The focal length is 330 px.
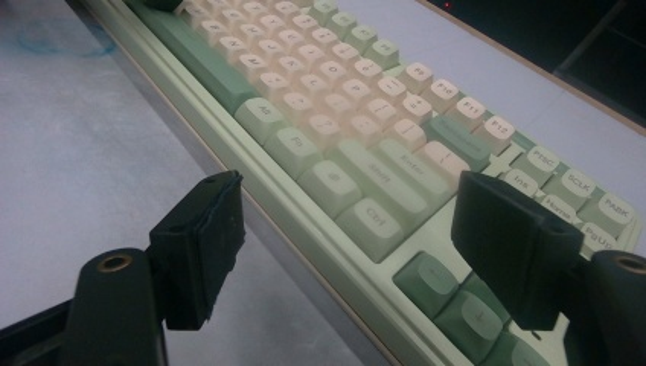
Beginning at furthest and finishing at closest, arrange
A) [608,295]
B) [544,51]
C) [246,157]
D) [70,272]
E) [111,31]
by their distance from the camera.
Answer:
[544,51]
[111,31]
[246,157]
[70,272]
[608,295]

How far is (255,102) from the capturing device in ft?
0.50

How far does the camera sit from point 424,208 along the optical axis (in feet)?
0.45

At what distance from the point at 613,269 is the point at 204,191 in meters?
0.09

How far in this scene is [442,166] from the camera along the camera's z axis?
0.15 metres

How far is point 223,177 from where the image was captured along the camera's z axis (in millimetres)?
90

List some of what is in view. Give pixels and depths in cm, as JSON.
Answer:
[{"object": "Ctrl key", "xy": [374, 220], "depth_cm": 12.5}]

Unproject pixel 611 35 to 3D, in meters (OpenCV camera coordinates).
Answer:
(1.030, -0.523, 1.172)

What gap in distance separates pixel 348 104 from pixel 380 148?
3.2 cm

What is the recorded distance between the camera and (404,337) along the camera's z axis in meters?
0.11

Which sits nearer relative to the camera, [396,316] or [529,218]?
[529,218]

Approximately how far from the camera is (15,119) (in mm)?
147

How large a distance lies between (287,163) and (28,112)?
12.4cm

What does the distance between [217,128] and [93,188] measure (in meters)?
0.06

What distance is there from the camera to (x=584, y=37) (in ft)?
4.04

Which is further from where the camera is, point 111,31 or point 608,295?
point 111,31

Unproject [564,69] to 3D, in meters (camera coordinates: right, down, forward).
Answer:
(0.966, -0.452, 1.310)

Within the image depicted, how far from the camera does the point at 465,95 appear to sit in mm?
202
